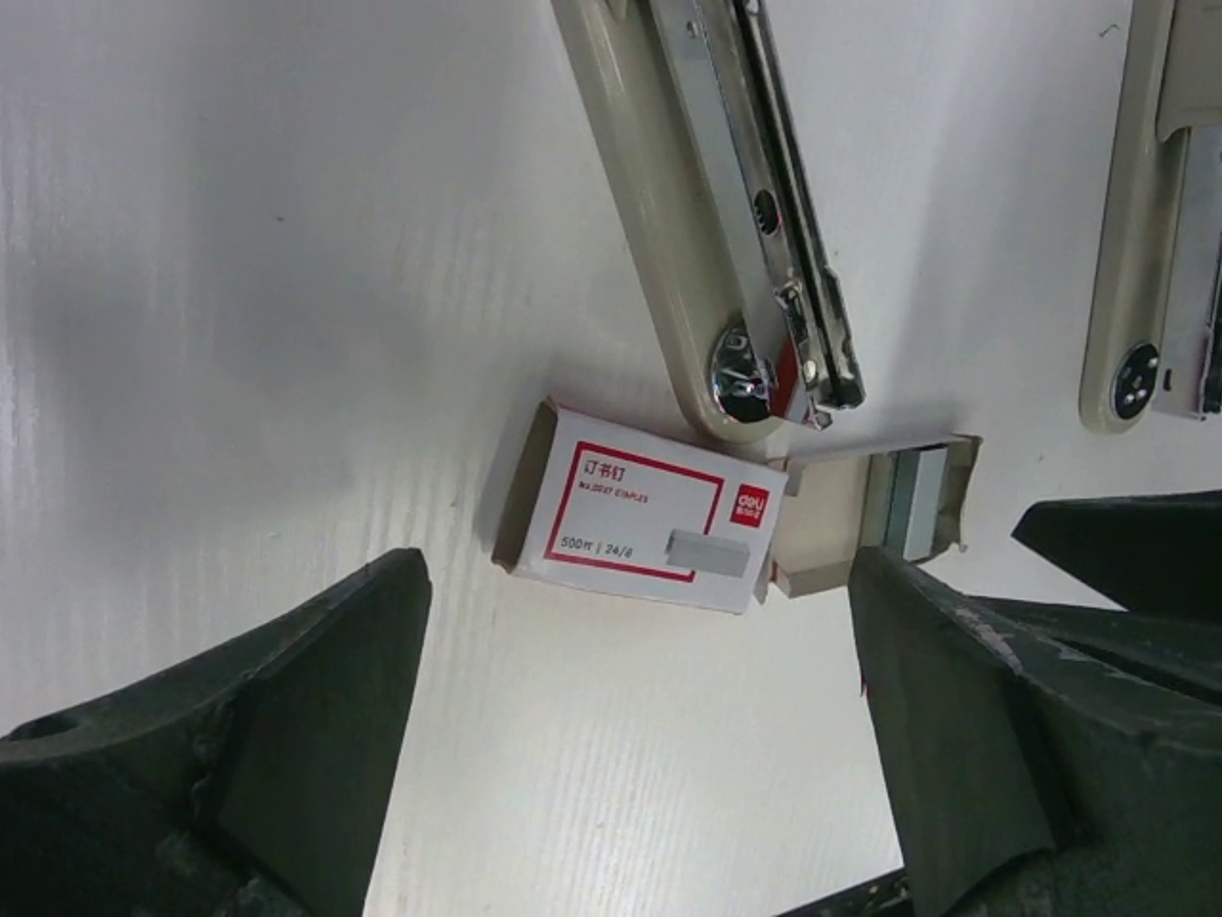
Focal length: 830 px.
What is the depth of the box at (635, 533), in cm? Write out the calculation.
Physical span ≈ 3.7 cm
Edges: (617, 593), (664, 439)
Span in the image = √((664 - 617)² + (593 - 439)²) = 161 px
Depth = focal length × physical span / span in the image = 830 × 3.7 / 161 = 19.1 cm
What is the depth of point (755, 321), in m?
0.180
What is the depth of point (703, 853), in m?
0.261
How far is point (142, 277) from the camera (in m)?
0.137
